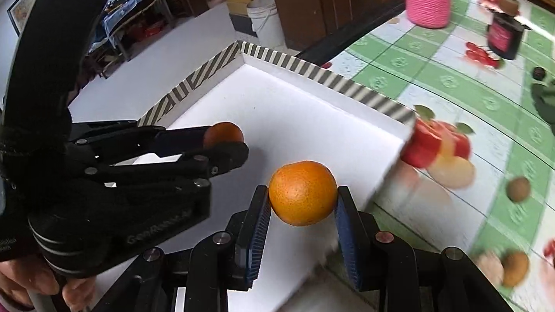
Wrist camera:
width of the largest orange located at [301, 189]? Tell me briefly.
About 3.1 centimetres across.

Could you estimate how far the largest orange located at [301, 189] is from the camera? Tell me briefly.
Approximately 10.1 centimetres.

